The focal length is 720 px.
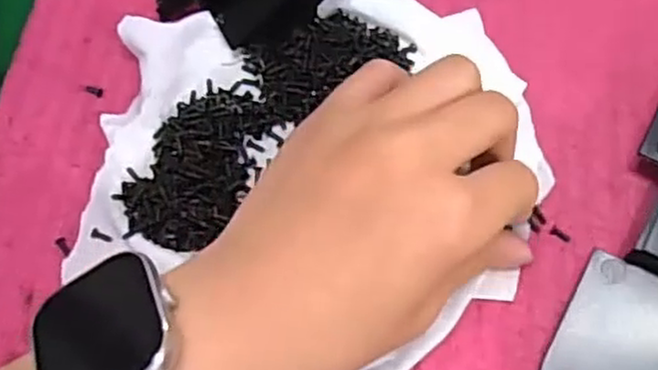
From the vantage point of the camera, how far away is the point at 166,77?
304 millimetres

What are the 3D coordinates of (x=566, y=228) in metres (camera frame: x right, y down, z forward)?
(0.092, 0.017, 0.279)

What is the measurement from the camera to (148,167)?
299 millimetres

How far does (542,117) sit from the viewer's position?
29.2 cm

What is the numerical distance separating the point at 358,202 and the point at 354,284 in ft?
0.077

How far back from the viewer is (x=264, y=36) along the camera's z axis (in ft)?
1.007

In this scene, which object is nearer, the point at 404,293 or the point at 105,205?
the point at 404,293

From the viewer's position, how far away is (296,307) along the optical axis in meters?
0.215

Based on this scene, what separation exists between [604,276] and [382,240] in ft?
0.310

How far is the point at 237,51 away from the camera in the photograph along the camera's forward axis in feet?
1.030

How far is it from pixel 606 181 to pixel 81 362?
0.651 ft

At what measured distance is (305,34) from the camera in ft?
0.998

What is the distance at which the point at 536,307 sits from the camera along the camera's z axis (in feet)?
0.890

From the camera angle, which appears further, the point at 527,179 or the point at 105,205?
the point at 105,205

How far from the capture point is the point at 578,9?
306 millimetres

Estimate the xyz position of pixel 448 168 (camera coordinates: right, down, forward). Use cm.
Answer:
(3.7, -0.5, 21.9)

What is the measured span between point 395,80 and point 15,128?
0.172m

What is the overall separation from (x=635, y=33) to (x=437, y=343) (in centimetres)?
15.7

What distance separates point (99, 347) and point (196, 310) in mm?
28

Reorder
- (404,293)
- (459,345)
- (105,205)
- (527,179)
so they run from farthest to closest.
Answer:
(105,205)
(459,345)
(527,179)
(404,293)

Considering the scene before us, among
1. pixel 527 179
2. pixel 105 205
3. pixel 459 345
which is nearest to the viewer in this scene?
pixel 527 179

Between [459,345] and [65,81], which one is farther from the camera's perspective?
[65,81]

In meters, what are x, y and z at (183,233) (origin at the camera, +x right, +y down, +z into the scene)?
(-0.055, 0.017, 0.286)
